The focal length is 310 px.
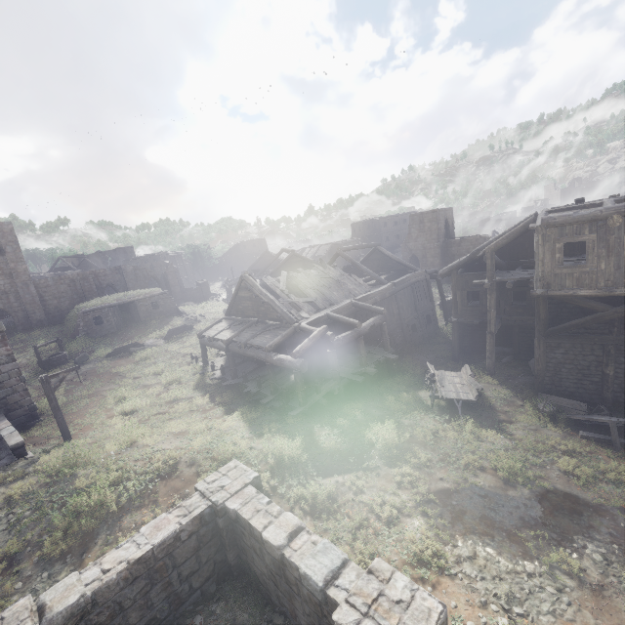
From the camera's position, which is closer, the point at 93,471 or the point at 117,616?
the point at 117,616

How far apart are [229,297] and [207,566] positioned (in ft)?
130

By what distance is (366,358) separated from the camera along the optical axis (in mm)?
17984

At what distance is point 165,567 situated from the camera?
7.02 meters

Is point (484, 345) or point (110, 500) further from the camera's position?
point (484, 345)

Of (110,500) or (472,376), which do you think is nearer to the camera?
(110,500)

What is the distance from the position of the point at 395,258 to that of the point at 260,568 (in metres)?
24.7

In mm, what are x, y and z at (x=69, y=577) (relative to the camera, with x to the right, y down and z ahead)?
(-4932, 5389, 6352)

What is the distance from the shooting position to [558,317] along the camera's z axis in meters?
15.0

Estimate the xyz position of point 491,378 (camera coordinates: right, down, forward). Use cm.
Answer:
(990, 364, 1727)

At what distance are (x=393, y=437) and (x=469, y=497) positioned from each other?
3.55 meters

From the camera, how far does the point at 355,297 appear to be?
2172cm

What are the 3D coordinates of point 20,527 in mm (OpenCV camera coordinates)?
(-8994, 6621, 9609)

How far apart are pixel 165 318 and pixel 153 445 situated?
23.6 m

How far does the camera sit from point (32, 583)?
27.1ft

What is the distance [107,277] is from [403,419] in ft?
127

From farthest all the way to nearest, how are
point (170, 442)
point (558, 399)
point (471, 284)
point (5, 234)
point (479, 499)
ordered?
point (5, 234)
point (471, 284)
point (558, 399)
point (170, 442)
point (479, 499)

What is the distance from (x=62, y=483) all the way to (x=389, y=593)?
38.9 feet

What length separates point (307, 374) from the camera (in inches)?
706

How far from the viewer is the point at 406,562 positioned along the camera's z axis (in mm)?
8180

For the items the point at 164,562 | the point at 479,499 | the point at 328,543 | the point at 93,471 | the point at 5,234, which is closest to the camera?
the point at 328,543

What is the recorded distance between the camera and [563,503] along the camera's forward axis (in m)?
9.57

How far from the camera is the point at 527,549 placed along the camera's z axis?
827cm
